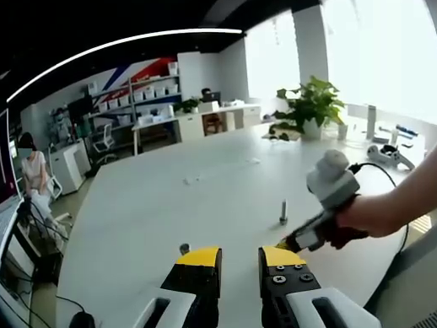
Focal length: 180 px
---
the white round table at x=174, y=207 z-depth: 484 millimeters
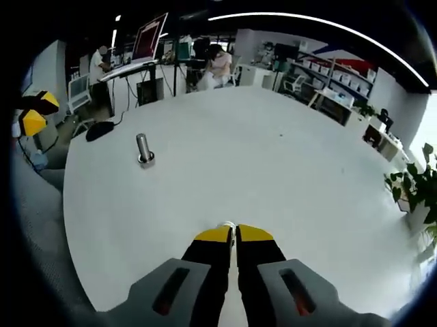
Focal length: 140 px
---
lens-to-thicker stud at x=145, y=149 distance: 230 millimeters
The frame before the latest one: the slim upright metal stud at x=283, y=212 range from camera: 350 millimeters
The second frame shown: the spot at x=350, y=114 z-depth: 1912 millimeters
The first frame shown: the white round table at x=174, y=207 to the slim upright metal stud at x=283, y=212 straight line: 294 millimeters
